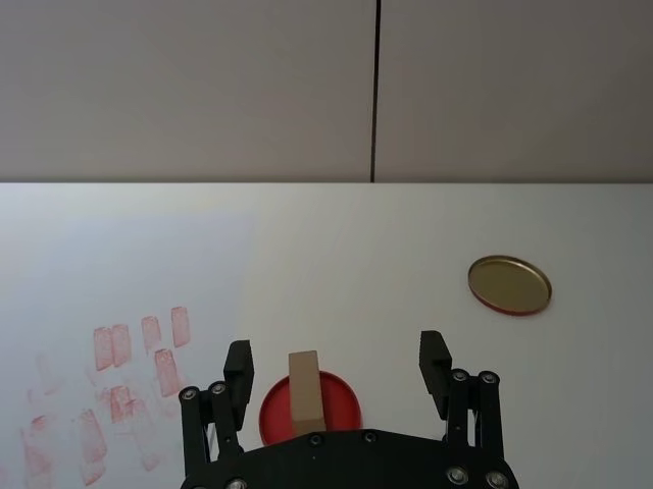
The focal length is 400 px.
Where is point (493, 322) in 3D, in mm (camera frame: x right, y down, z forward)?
(133, 61, 316)

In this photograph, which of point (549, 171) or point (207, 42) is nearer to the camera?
point (207, 42)

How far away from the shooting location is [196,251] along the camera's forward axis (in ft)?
1.295

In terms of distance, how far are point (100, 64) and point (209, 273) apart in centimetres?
24.5

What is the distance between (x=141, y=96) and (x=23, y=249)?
0.651 feet

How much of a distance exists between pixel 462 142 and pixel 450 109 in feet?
0.137

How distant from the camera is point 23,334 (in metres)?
0.325

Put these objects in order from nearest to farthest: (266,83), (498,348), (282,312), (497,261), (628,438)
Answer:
1. (628,438)
2. (498,348)
3. (282,312)
4. (497,261)
5. (266,83)

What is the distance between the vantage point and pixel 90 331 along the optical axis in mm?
324

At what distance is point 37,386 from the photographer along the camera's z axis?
11.29 inches

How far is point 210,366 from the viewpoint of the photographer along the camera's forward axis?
0.295 meters

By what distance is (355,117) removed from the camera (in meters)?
0.425

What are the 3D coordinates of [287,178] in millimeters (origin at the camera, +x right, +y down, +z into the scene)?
(-45, -79, 481)

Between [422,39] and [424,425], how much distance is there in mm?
328

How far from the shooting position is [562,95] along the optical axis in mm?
393

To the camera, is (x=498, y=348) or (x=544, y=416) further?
(x=498, y=348)

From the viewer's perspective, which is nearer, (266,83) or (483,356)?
(483,356)

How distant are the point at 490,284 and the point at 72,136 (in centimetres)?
47.5

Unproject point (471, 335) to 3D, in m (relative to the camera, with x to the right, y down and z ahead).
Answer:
(0.113, 0.070, 0.307)

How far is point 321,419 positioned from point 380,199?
275 mm

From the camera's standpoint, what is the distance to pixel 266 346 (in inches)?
12.09

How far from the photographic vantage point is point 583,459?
0.773 feet

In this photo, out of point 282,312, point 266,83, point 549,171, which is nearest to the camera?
point 282,312
